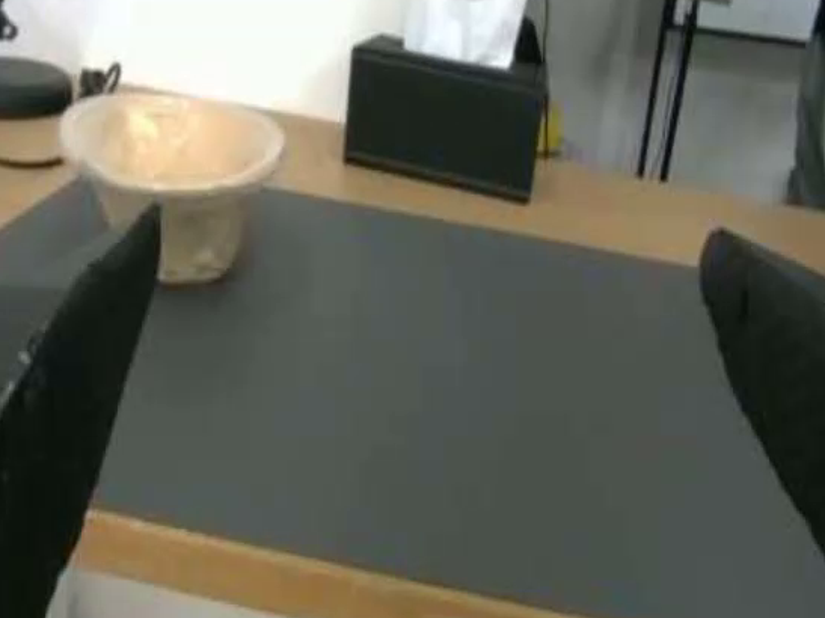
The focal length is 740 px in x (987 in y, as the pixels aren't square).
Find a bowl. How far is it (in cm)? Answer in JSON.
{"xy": [187, 154], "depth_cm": 58.8}
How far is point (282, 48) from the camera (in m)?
0.937
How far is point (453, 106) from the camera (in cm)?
74.5
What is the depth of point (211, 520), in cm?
32.9
